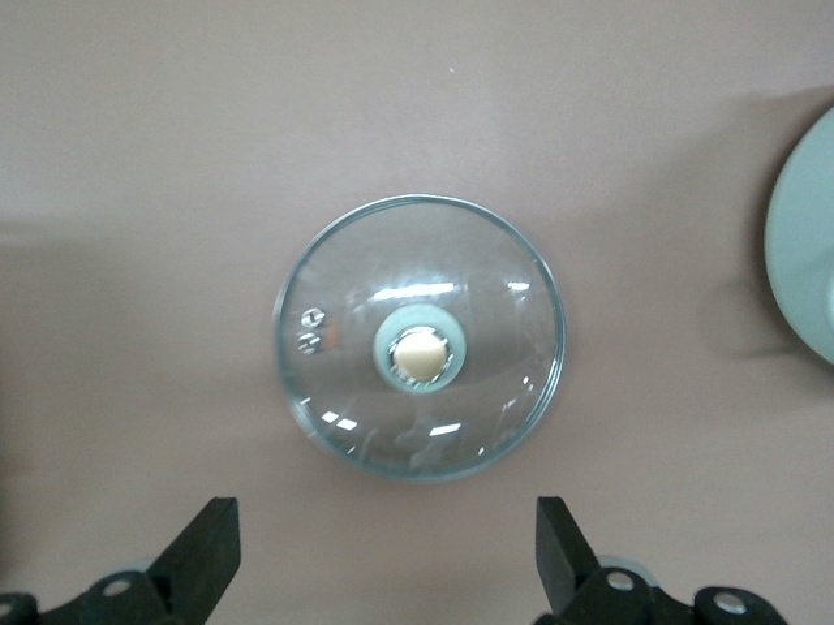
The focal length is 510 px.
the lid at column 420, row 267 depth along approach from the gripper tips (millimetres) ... 258
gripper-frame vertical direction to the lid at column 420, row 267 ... up
